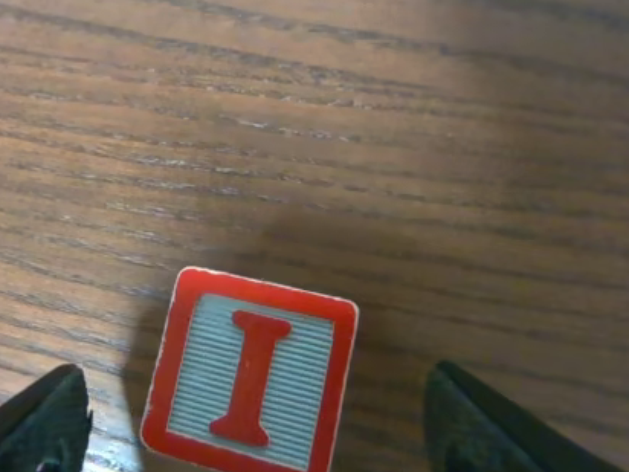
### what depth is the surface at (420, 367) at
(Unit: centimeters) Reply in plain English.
Somewhere near 10.7 cm.

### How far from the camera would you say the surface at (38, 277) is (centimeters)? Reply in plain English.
About 11.1 cm.

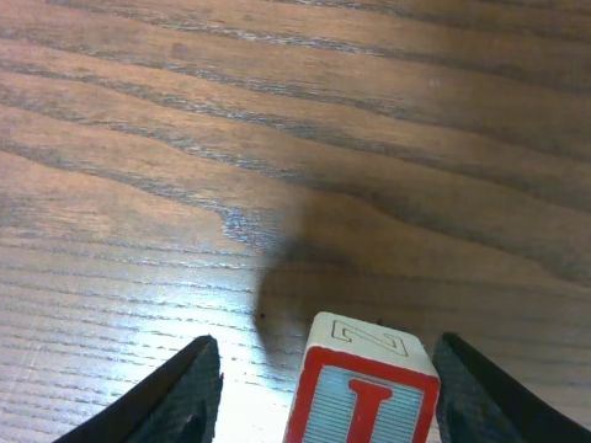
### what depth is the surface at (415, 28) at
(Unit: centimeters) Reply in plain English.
Somewhere near 11.2 cm.

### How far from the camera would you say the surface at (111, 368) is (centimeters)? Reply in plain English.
About 12.4 cm.

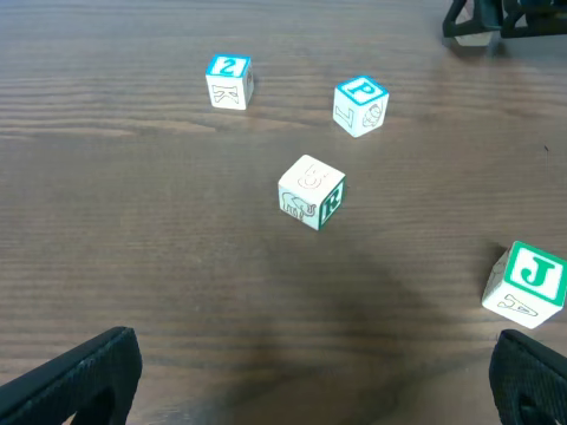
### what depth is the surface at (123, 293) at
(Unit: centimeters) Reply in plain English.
Somewhere near 22.4 cm.

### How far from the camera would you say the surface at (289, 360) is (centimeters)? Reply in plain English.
About 19.7 cm.

